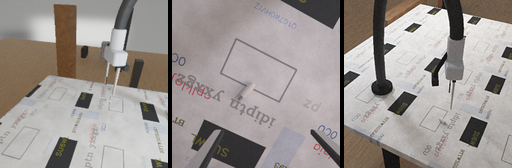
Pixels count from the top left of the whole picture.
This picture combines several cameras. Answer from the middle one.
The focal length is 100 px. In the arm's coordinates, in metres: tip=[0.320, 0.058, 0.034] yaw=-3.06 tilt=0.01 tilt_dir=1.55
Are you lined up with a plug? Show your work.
Plug: at (246, 91)
Where the gripper would land: (261, 101)
Gap right in the image ≈ -0.025 m
Gap up in the image ≈ 0.021 m
Image right, in the arm's axes = (cos(yaw), sin(yaw)) = (cos(-3.06), sin(-3.06)) = (-0.997, -0.082)
Image up, in the arm's axes = (-sin(yaw), cos(yaw)) = (0.082, -0.997)
Move = gap right × image right + gap up × image up = -0.025 × (-0.997, -0.082) + 0.021 × (0.082, -0.997) = (0.027, -0.019) m
Goal = tip + move = (0.320, 0.058) + (0.027, -0.019) = (0.347, 0.039) m
Length of the move = √(0.027² + (-0.019)²) = 0.033 m
Lined up (within 0.02 m)? 0.033 ≥ 0.02, so no
